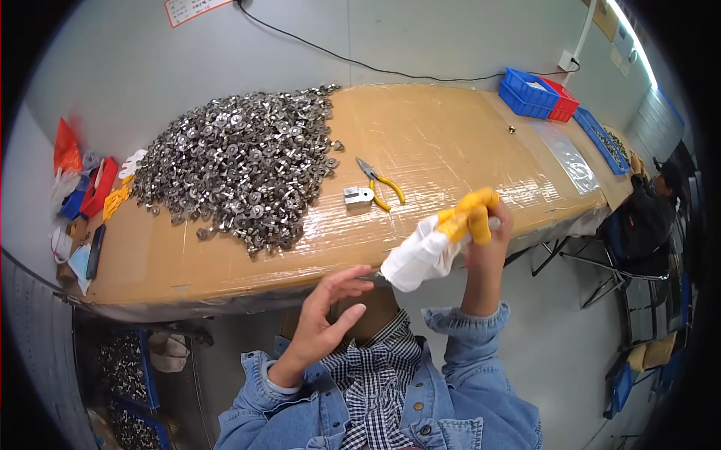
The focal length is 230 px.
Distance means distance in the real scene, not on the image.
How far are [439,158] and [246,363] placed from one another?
53.0 cm

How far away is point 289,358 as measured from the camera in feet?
0.879

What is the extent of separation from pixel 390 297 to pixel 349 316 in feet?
0.974

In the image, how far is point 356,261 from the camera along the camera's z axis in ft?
1.140

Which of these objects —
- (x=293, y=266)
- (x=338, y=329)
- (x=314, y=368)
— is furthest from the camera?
(x=314, y=368)

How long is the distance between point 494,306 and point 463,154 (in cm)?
31.7

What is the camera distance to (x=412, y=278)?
267 mm

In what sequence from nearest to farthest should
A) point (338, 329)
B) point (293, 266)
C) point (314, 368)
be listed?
point (338, 329)
point (293, 266)
point (314, 368)

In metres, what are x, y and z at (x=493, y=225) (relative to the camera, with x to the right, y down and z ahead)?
(0.153, -0.005, 0.215)

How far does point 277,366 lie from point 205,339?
0.850m

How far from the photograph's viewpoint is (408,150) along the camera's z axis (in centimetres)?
43.6

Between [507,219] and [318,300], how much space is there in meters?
0.238

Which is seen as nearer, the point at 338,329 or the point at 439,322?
the point at 338,329

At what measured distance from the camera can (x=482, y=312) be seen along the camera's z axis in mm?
274

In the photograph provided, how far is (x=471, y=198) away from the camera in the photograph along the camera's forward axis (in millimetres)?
212

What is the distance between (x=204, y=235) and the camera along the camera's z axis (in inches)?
13.69

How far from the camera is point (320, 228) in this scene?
1.198 feet

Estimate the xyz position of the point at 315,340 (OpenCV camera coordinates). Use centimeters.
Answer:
(-4.3, 13.3, 25.7)

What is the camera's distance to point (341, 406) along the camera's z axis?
0.251 meters

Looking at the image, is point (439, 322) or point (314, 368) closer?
point (439, 322)

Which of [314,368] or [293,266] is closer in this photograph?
[293,266]

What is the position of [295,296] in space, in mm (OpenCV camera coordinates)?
(-90, 106, 352)

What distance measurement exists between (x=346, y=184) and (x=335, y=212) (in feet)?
0.195
